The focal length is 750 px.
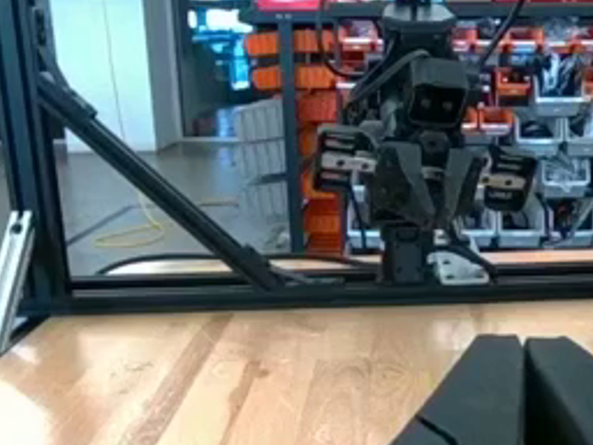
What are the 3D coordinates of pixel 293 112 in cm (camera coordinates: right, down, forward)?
(-0.2, -40.0, 279.5)

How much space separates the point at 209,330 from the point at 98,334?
10.2cm

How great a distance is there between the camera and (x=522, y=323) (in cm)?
68.6

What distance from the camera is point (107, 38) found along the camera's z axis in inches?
211.62

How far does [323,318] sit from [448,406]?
0.673 m

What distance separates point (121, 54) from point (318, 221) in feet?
9.881

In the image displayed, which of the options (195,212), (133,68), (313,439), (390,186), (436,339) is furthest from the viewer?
(133,68)

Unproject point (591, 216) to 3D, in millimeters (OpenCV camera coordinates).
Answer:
(979, -19, 2373)

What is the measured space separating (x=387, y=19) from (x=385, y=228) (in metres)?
0.215

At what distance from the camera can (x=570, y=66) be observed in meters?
2.294

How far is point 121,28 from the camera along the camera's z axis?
210.97 inches

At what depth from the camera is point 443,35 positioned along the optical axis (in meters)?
0.628

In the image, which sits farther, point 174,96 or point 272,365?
point 174,96

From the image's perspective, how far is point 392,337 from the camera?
683 mm

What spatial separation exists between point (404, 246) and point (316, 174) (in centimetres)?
18.2

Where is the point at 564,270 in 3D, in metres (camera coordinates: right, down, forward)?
(0.296, 0.053, 0.796)

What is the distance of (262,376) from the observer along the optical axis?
626mm

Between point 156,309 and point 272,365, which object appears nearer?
point 272,365

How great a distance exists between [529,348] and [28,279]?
30.38 inches

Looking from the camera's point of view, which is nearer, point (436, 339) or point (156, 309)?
point (436, 339)

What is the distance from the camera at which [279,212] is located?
10.236 feet

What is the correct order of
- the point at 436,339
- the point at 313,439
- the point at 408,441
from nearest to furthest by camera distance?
the point at 408,441 < the point at 313,439 < the point at 436,339

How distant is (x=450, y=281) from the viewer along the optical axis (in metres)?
0.764
